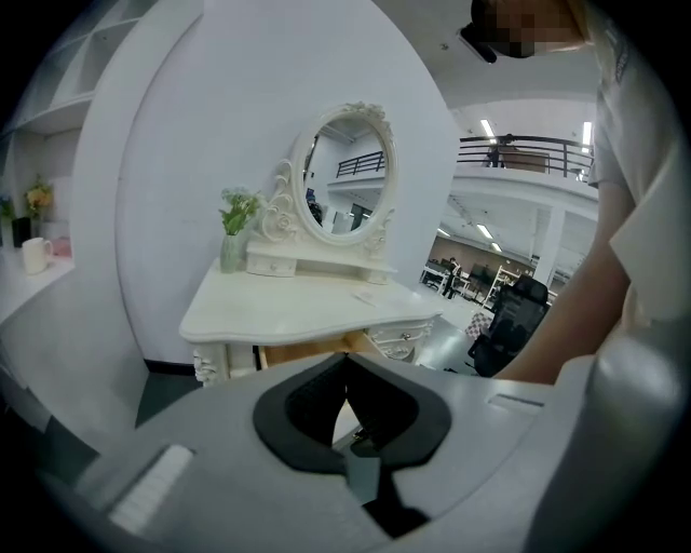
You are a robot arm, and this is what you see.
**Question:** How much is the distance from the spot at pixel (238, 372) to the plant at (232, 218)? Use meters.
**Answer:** 0.429

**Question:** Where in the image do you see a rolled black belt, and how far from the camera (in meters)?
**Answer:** Not in the image.

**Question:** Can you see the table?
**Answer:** Yes.

